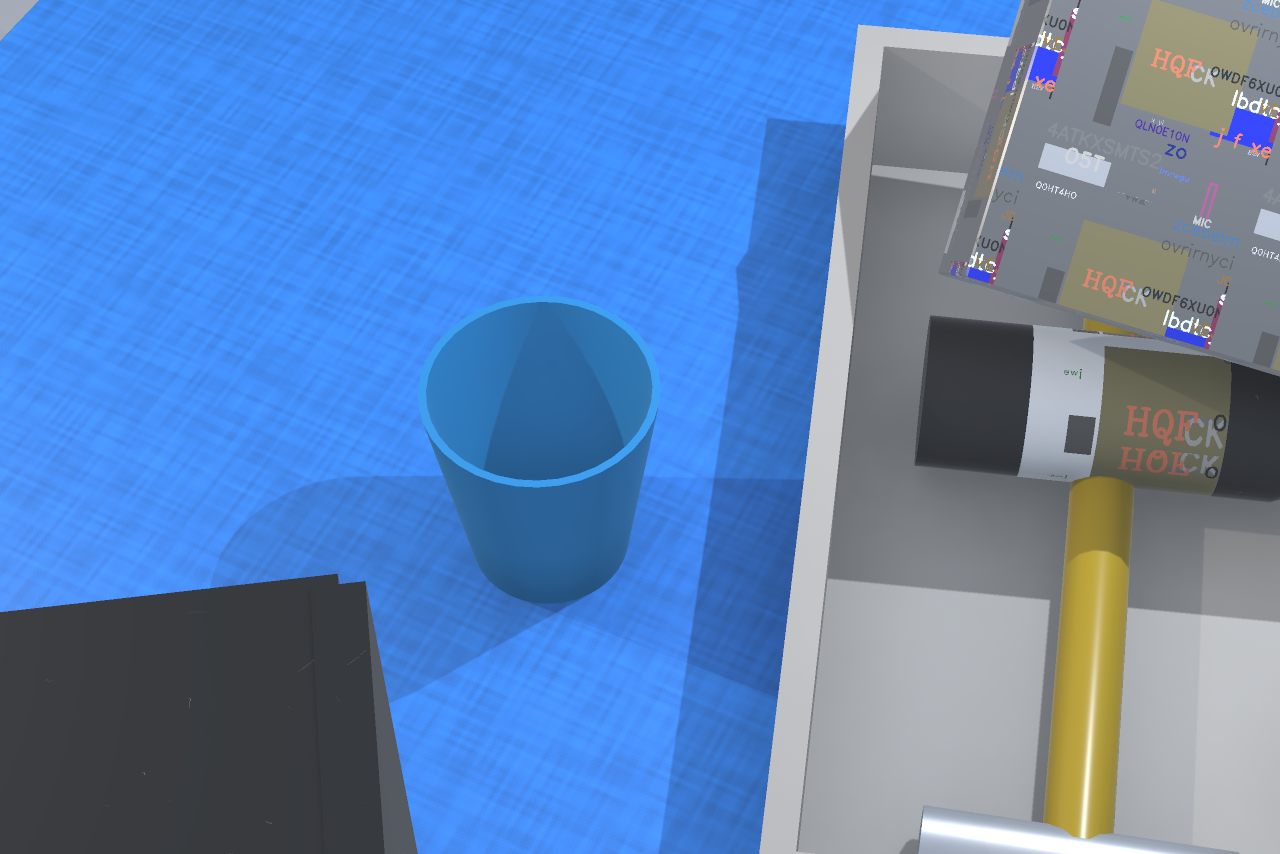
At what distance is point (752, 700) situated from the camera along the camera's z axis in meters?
0.886

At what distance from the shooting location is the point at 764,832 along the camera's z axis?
77.0 centimetres

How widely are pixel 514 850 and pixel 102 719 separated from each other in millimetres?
308

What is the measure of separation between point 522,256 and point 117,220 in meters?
0.181

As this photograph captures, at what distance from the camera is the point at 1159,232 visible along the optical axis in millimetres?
828

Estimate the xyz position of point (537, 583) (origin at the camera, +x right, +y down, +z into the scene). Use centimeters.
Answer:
(-3.9, 6.0, 89.8)

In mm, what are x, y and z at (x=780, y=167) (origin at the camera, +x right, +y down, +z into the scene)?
(63, -116, 1051)

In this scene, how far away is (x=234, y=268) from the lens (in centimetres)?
101.9

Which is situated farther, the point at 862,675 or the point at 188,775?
the point at 862,675

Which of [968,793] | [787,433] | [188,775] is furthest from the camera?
[787,433]

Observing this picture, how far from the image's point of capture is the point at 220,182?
41.34 inches

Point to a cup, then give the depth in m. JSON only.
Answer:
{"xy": [542, 424], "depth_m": 0.925}

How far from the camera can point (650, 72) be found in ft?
3.571

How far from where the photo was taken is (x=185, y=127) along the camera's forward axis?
1071 mm

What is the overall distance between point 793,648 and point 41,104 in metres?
0.479

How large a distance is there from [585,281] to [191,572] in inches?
8.38

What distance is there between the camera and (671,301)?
3.297 ft

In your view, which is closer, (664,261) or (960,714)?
(960,714)
